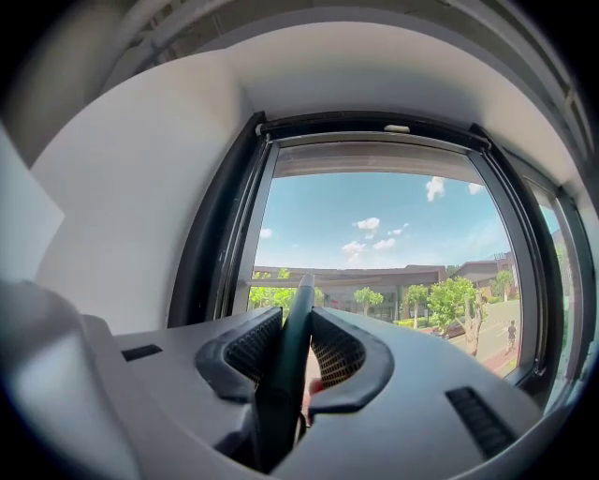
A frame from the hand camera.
By how much does the camera's distance to point <338, 169> exceed its distance to point <234, 249> in centimetres? Answer in JSON.

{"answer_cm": 12.4}

Quick one: depth of point <270, 163> in centimetres? Answer in JSON.

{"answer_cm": 39.5}

Tell me how far into the scene point <355, 149> sits, measured from the camera. (Unit: centimetres) Answer in JSON.

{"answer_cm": 39.7}

Please tell me the depth of point <311, 156> as seen from the camera. (Unit: centimetres) Answer in JSON.

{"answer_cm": 41.9}

What distance is point <300, 351> from the camera at in centimetres? Answer in JSON.

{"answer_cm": 8.0}

What's the distance to point <253, 332> from the camera position in centimetres? Answer in JSON.

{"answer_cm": 7.0}

